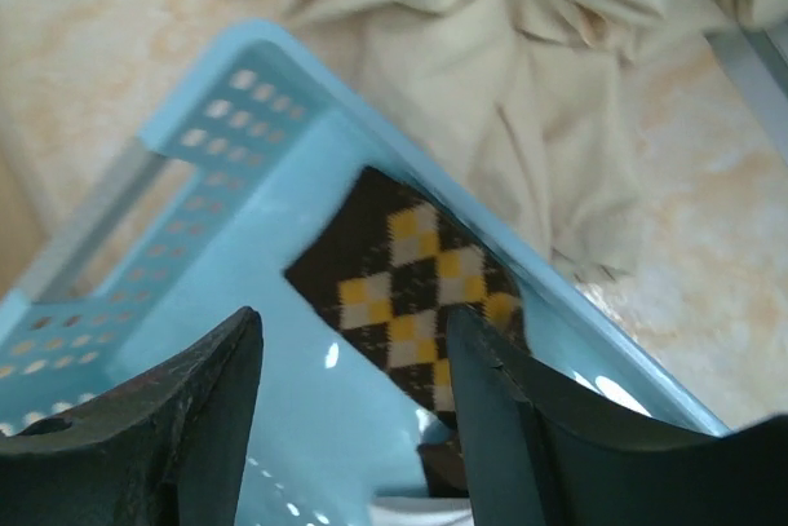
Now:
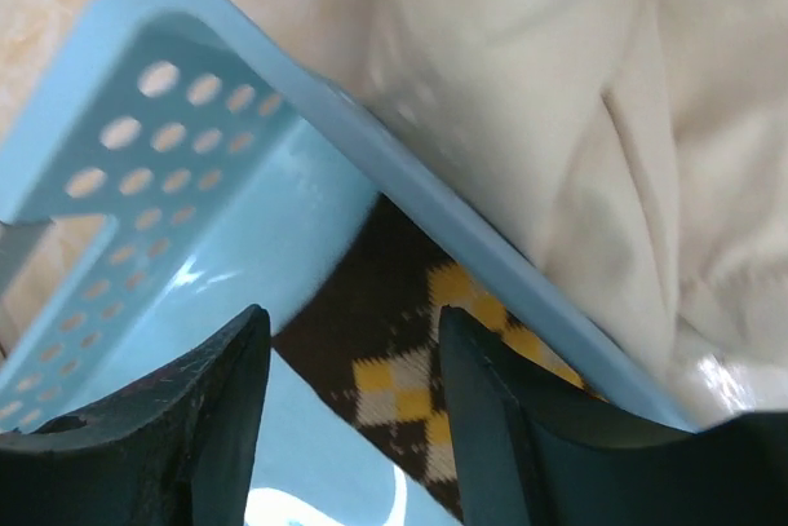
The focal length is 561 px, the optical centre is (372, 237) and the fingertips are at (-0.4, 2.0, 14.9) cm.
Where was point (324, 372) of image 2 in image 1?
[320, 293]
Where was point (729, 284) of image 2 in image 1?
[581, 227]
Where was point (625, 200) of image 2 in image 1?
[515, 175]
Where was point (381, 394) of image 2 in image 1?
[358, 306]
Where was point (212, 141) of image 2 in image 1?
[261, 129]
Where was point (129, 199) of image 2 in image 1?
[211, 158]
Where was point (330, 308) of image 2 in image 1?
[324, 247]
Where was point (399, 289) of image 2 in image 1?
[370, 230]
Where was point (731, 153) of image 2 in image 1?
[576, 146]
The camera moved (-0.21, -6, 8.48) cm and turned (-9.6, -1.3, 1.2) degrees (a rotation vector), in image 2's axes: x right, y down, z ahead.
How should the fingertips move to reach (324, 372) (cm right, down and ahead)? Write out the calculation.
Same point in image 1: (320, 293)
Lens distortion: small
Without the rotation = (320, 293) rotated by (9.6, 1.3, -1.2) degrees = (333, 200)
Disparity in y = 200 − 372 = -172 px
Pixels from centre = 200 − 237 = -37 px
Depth = (focal length × move down − pixels from centre × move ahead) / disparity = (561 × (-6) − (-37) × 8.48) / (-172) = (-3366 − (-313.76)) / (-172) = -3052.24 / (-172) = 17.7 cm
Right of the camera = (x − centre x) × depth / focal length = (324 − 372) × 17.7 / 561 = -1.5 cm
Down from the camera = (y − centre y) × depth / focal length = (372 − 237) × 17.7 / 561 = 4.3 cm
Offset = (right, down, depth) − fingertips = (-1.5, 4.3, 17.7) − (-0.4, 2.0, 14.9) = (-1.1, 2.3, 2.8) cm
Between the fingers? no
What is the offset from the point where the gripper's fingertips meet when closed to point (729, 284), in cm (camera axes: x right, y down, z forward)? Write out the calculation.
Same point in image 1: (581, 227)
Lens distortion: small
Without the rotation = (581, 227) rotated by (9.6, 1.3, -1.2) degrees = (598, 127)
Disparity in y = 127 − 284 = -157 px
Pixels from centre = 127 − 237 = -110 px
Depth = (focal length × move down − pixels from centre × move ahead) / disparity = (561 × (-6) − (-110) × 8.48) / (-157) = (-3366 − (-932.8)) / (-157) = -2433.2 / (-157) = 15.5 cm
Right of the camera = (x − centre x) × depth / focal length = (729 − 372) × 15.5 / 561 = 9.9 cm
Down from the camera = (y − centre y) × depth / focal length = (284 − 237) × 15.5 / 561 = 1.3 cm
Offset = (right, down, depth) − fingertips = (9.9, 1.3, 15.5) − (-0.4, 2.0, 14.9) = (10.3, -0.7, 0.6) cm
Between the fingers? no
